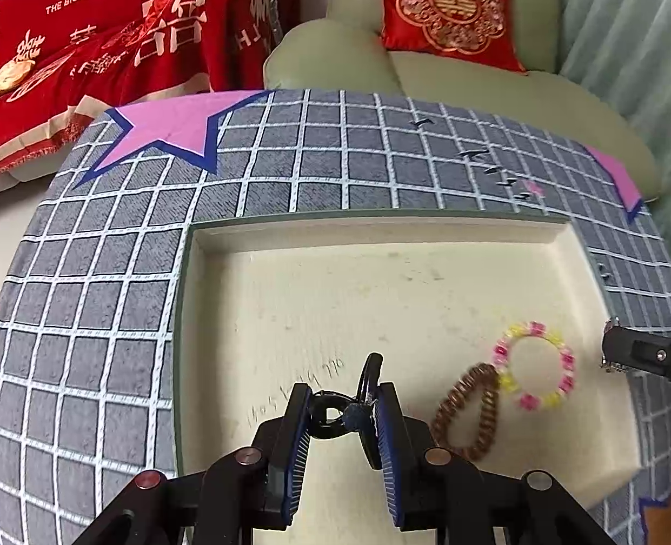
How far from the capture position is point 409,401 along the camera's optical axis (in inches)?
7.00

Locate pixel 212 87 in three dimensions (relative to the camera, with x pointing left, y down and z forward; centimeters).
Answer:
(27.9, -42.6, 64.1)

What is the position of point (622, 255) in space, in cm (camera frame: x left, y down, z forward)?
(-31.4, -2.9, 26.8)

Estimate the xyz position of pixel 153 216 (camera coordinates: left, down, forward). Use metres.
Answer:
(0.144, -0.048, 0.237)

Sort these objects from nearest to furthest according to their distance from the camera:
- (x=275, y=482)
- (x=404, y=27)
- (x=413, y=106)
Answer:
1. (x=275, y=482)
2. (x=413, y=106)
3. (x=404, y=27)

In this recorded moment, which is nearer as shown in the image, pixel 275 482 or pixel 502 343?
pixel 275 482

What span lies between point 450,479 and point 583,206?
1.197 feet

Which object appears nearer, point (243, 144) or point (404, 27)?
point (243, 144)

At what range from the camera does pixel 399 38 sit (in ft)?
2.242

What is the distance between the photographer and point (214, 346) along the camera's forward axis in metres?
0.185

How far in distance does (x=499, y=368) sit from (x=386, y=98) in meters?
0.308

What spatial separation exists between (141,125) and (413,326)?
347 millimetres

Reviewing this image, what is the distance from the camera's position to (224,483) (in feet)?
0.199

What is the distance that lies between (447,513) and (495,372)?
0.458 feet

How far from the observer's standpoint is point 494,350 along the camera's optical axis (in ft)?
0.648

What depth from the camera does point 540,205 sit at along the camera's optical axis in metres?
0.281

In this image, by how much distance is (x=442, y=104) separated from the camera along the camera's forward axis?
355 millimetres

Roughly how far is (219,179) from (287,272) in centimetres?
10.9

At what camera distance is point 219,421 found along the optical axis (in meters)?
0.164

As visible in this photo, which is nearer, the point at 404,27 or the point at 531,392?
the point at 531,392

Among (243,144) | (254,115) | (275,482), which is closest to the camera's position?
(275,482)

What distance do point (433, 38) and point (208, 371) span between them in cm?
87.8

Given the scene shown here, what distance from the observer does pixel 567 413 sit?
0.582 ft
